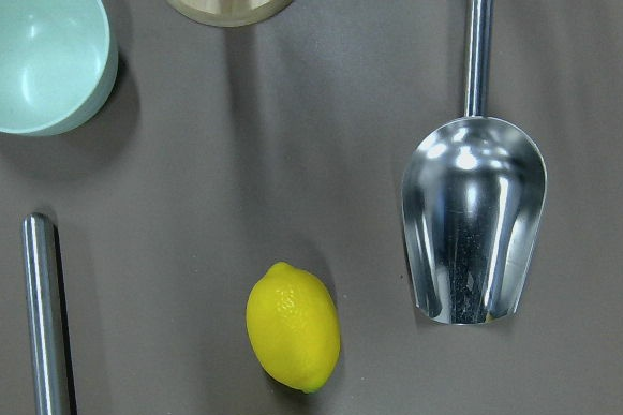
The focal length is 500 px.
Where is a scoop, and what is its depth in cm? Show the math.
Pixel: (474, 184)
Endpoints: (410, 161), (543, 161)
Size in pixels = 543 − 410 = 133 px
Actual size ≈ 8.8 cm
Distance = focal length × actual size / size in pixels = 500 × 8.8 / 133 = 33.1 cm
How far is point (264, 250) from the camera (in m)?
0.395
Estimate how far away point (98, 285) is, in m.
0.410
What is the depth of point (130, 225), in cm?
41.1
